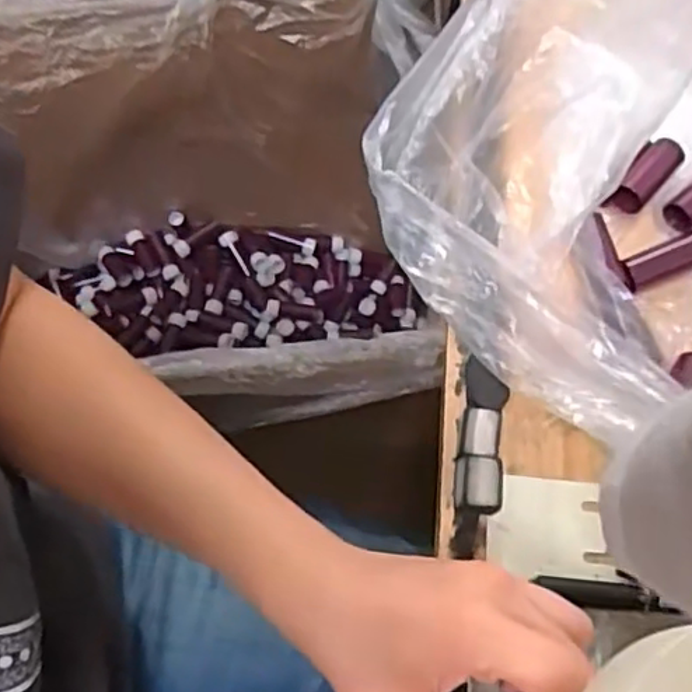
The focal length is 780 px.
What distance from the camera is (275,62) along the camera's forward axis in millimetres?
731

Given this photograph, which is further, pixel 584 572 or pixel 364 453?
pixel 364 453

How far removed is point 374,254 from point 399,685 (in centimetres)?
83.3

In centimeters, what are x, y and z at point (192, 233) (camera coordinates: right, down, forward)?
(-19.2, -14.2, 99.1)

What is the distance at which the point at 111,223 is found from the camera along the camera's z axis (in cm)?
96.3

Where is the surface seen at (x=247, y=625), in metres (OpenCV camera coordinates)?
(-0.062, 0.178, 0.497)

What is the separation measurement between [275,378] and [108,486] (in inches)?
7.49

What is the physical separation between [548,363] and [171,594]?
0.925ft

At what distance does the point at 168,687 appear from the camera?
0.484 metres

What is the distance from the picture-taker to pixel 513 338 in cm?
35.9

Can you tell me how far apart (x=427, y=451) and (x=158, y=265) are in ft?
1.582

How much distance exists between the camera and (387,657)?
0.928 ft

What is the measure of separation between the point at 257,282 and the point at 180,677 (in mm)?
590

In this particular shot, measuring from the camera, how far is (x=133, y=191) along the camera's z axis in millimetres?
909

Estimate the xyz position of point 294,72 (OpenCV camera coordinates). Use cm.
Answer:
(-4.8, -26.0, 74.5)

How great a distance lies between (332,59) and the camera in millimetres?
730

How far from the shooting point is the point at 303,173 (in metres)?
0.896

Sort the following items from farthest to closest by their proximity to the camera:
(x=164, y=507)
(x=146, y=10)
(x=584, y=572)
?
1. (x=146, y=10)
2. (x=584, y=572)
3. (x=164, y=507)

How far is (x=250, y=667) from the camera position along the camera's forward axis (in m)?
0.498

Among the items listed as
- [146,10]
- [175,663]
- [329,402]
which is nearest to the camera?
[175,663]

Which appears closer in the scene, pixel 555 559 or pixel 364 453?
pixel 555 559

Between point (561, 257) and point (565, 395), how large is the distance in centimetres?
9.3

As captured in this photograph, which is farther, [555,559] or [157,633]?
[157,633]
